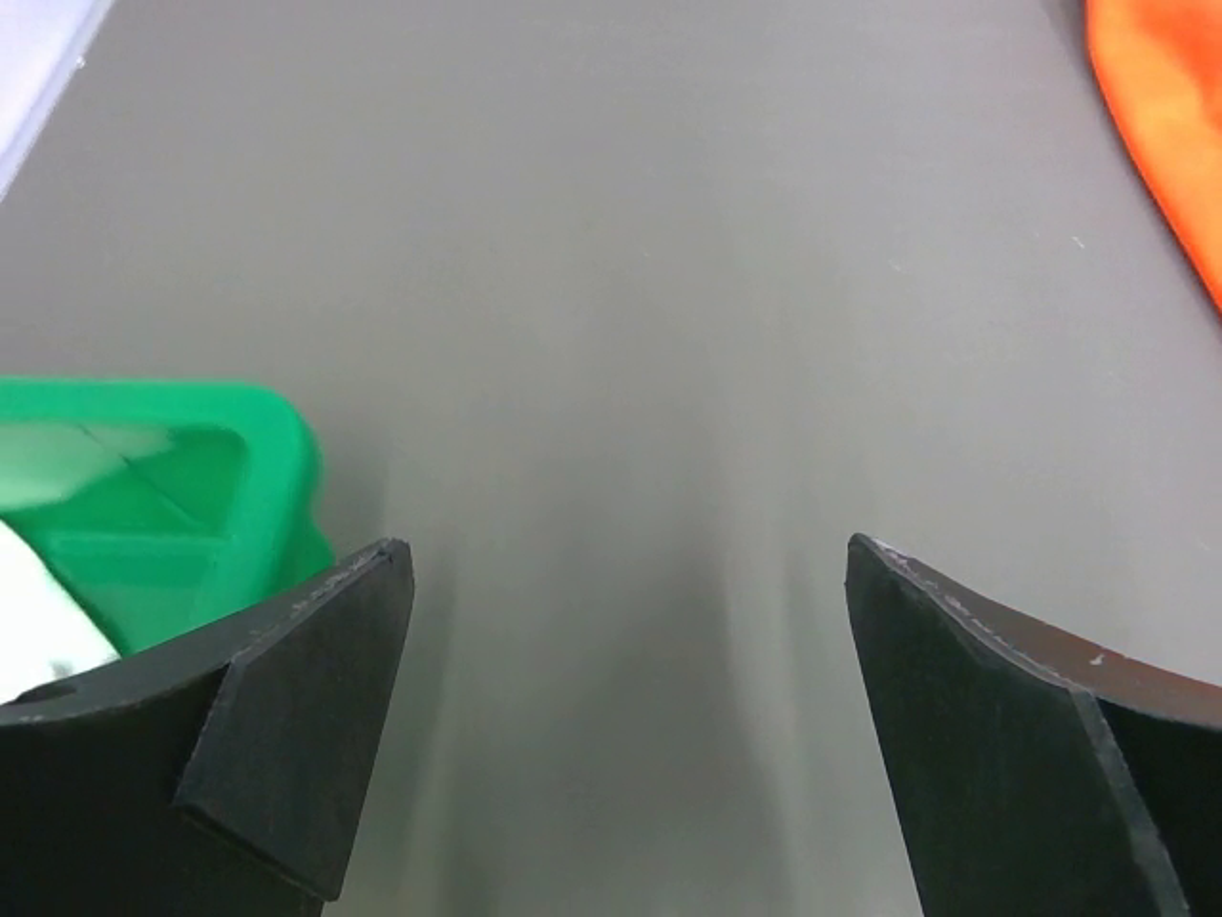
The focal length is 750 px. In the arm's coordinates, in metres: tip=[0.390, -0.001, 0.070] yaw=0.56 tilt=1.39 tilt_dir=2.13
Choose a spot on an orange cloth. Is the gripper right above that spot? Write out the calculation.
Orange cloth: at (1156, 48)
Where the gripper would land: (630, 634)
Error right in the picture: about 0.196 m
Error up in the picture: about 0.211 m
Picture right, in the arm's axes = (cos(yaw), sin(yaw)) = (cos(0.56), sin(0.56)) = (0.847, 0.531)
Picture up, in the arm's axes = (-sin(yaw), cos(yaw)) = (-0.531, 0.847)
Move = error right * picture right + error up * picture up = 0.196 * (0.847, 0.531) + 0.211 * (-0.531, 0.847) = (0.054, 0.283) m
Goal = tip + move = (0.390, -0.001) + (0.054, 0.283) = (0.444, 0.282) m
Length of the move = sqrt(0.054^2 + 0.283^2) = 0.288 m
Lined up (within 0.02 m)? 0.288 >= 0.02, so no
